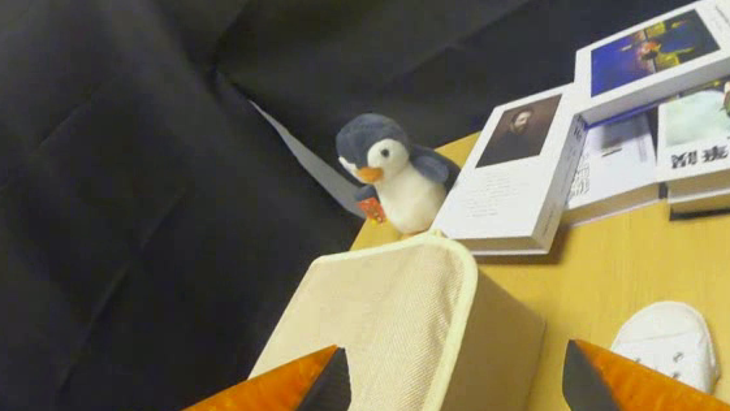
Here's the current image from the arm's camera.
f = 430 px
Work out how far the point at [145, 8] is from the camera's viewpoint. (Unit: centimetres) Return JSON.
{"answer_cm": 104.7}
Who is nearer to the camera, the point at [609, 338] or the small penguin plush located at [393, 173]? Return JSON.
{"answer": "point at [609, 338]"}
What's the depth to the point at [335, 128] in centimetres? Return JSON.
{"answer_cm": 111.2}
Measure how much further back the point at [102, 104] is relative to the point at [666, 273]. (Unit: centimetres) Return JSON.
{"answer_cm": 65.7}
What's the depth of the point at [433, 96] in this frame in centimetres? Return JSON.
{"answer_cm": 86.6}
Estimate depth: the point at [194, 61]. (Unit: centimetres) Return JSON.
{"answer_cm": 112.8}
